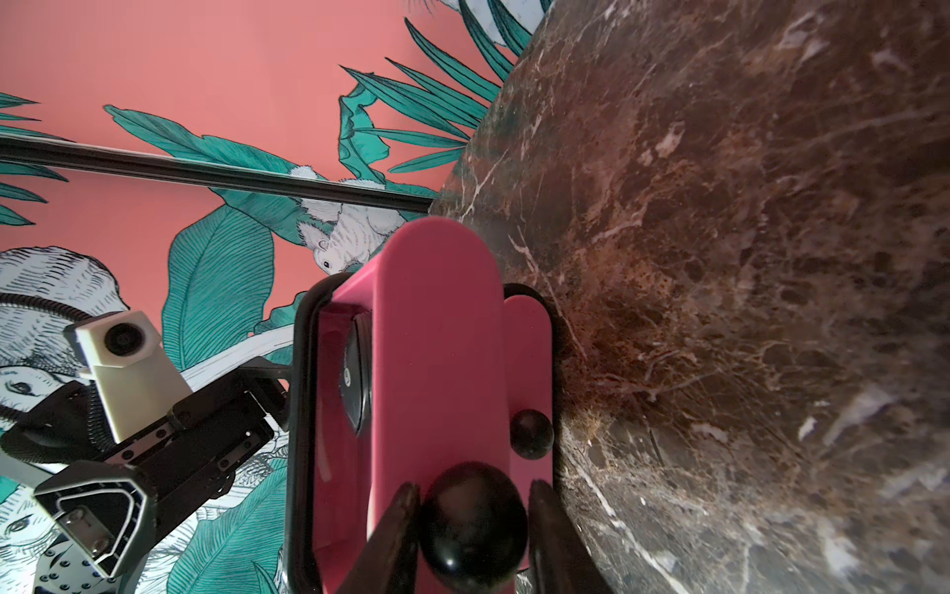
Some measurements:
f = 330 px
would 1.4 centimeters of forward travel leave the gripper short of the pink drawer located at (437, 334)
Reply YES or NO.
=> YES
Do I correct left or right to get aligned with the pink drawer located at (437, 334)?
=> That's left.
